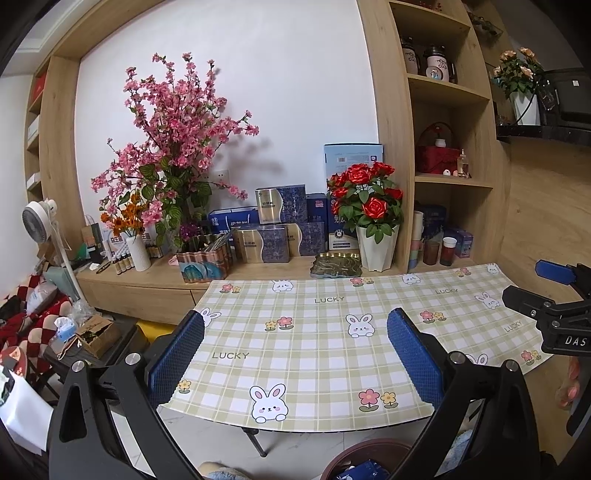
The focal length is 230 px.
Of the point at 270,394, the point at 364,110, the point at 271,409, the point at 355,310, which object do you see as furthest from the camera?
the point at 364,110

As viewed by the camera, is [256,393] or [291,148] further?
[291,148]

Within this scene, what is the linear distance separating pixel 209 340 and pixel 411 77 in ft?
3.457

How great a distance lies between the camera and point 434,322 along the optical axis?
52.3cm

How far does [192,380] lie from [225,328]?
196mm

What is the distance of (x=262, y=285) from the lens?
80.4cm

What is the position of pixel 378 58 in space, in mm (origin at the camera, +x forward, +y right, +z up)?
(696, 374, 824)

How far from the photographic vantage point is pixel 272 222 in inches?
39.82

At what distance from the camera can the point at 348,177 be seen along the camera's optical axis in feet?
2.533

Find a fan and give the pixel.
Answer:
[41,222]

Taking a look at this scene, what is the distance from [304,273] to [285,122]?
724 millimetres

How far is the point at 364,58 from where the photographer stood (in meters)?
0.816

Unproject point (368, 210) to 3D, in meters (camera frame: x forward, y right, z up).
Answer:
(0.710, 0.242, 0.115)

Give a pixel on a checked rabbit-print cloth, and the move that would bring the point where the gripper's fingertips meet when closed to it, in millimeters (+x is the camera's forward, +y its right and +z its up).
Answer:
[314,332], offset (433, 54, -194)

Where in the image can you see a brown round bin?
[366,458]

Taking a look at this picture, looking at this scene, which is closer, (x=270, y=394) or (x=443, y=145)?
(x=270, y=394)

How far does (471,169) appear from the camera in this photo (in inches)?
30.42

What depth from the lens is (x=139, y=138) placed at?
1044 mm

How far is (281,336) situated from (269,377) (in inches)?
5.41

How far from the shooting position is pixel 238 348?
0.524 m
